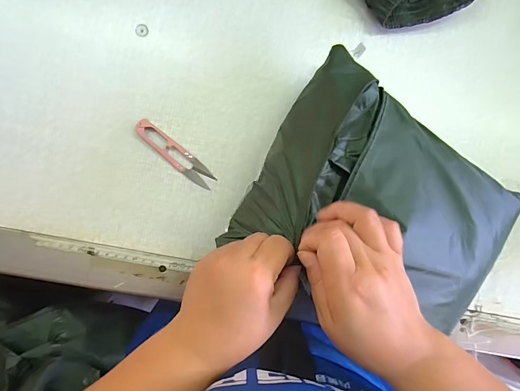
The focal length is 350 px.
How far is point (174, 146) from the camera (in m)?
0.38
